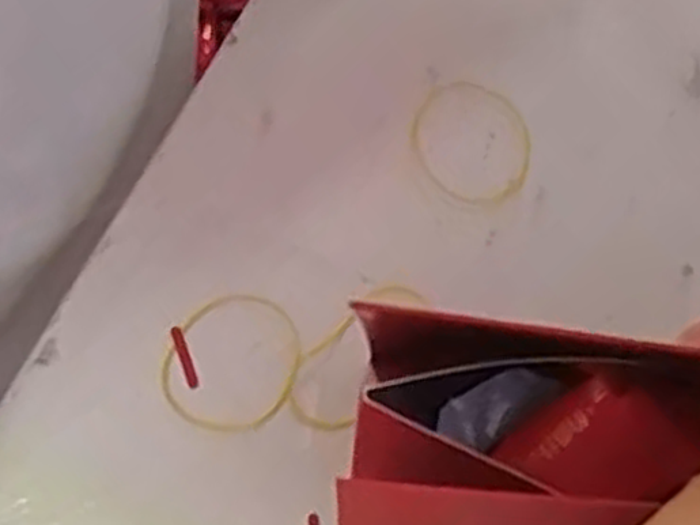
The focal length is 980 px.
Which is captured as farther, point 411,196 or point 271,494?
point 411,196

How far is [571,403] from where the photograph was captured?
0.208 metres

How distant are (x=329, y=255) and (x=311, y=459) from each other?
63 mm

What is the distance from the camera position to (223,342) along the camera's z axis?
0.920ft

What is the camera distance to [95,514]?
26.0 centimetres

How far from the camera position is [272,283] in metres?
0.288

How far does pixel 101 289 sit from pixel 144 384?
0.109 feet

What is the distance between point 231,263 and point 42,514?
0.288 ft

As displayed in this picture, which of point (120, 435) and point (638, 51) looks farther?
point (638, 51)

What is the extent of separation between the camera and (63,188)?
304 mm

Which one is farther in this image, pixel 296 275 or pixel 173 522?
pixel 296 275

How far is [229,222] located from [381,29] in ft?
0.280

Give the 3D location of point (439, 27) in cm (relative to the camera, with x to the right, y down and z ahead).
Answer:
(3.0, -7.8, 32.3)

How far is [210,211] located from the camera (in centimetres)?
30.0

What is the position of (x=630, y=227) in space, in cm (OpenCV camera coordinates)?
(8.3, -1.0, 29.1)

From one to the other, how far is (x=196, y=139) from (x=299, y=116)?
3.4 cm

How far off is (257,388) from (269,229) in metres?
0.051

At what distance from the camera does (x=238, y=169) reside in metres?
0.306

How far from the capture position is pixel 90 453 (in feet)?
0.879

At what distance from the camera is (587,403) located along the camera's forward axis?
0.206m

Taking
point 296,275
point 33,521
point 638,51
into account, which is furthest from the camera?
point 638,51

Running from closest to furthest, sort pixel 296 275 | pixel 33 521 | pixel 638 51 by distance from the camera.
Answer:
1. pixel 33 521
2. pixel 296 275
3. pixel 638 51

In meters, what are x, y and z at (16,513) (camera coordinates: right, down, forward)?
(-0.089, 0.067, 0.261)
